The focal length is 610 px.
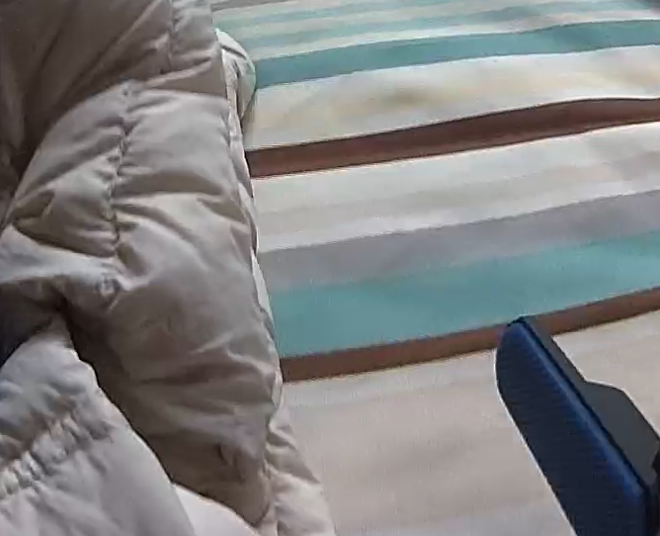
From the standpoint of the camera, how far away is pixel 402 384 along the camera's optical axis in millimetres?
177

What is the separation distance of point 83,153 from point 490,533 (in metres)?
0.139

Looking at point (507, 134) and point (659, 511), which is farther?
point (507, 134)

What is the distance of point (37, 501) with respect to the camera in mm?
81

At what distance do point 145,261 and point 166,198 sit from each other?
1.7cm

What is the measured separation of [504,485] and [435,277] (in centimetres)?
7.1

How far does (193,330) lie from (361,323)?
0.284 ft

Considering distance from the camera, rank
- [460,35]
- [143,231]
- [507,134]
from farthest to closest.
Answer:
[460,35] > [507,134] > [143,231]

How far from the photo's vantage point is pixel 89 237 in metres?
0.113

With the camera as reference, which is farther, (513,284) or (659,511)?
(513,284)

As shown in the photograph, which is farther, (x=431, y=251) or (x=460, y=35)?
(x=460, y=35)

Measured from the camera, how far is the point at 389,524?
15.4 centimetres

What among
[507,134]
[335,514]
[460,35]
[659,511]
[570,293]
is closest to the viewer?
[659,511]

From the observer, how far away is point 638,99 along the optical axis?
0.227 meters

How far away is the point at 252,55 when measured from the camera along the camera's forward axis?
267 mm

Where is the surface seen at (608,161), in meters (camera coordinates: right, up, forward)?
(0.105, 0.035, 0.210)

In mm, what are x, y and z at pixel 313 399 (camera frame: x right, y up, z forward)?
(-4, -39, 177)

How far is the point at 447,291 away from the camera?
0.633 feet

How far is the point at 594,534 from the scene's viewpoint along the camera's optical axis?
0.080 m

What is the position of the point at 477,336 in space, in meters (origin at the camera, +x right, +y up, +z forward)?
(0.045, -0.022, 0.183)

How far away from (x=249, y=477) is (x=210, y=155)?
2.68 inches

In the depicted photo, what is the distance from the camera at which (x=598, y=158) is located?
21.2cm

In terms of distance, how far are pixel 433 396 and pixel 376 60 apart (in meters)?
0.149
